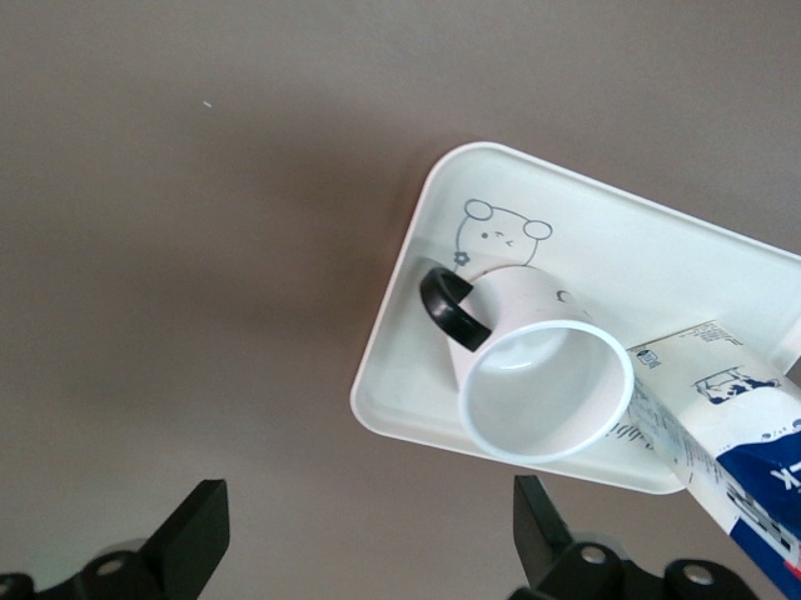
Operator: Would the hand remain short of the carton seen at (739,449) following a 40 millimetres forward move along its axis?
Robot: yes
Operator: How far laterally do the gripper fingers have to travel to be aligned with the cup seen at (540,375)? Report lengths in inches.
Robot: right 4.2 inches
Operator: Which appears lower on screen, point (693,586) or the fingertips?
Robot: point (693,586)
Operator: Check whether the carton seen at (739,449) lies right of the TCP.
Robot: yes
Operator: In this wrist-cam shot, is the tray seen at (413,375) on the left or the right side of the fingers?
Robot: right
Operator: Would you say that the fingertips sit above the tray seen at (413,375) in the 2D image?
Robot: no
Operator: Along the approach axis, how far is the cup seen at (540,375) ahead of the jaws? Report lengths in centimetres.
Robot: 18.6 centimetres
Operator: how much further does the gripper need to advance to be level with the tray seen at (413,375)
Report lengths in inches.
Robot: 7.3 inches
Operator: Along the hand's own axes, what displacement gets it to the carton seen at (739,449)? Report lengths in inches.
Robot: right 7.4 inches / down 0.9 inches / forward 3.5 inches
